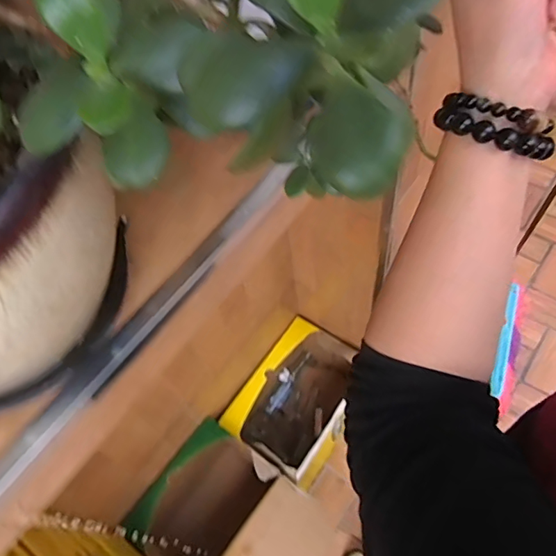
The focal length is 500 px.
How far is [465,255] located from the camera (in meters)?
0.283

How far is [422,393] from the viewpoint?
0.285 meters

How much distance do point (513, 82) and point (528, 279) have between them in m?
1.356

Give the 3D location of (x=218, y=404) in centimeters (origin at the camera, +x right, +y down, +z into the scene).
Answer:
(-13.6, 28.9, 114.3)

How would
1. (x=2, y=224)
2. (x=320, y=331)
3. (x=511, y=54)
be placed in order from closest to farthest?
(x=2, y=224) < (x=511, y=54) < (x=320, y=331)

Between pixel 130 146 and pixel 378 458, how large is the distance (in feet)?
0.674

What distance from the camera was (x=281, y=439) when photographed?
1350 millimetres

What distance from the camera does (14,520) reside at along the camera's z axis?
363 mm

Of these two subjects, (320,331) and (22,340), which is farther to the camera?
(320,331)

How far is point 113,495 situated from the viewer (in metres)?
1.012

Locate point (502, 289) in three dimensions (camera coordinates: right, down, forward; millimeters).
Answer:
(129, 7, 286)

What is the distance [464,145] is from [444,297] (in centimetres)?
8.6

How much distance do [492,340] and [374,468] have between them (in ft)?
0.327

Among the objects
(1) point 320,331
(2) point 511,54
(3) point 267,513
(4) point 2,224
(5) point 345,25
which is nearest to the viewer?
(5) point 345,25

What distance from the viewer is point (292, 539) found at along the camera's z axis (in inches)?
40.03

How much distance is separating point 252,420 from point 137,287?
1.017 m

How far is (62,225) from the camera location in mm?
259

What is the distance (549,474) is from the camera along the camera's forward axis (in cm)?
24.2

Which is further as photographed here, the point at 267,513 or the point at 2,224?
the point at 267,513

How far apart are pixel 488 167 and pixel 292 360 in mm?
1181

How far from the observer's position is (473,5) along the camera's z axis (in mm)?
260

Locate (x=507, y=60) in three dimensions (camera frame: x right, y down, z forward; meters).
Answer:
(0.121, -0.114, 0.262)

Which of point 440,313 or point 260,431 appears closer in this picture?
point 440,313
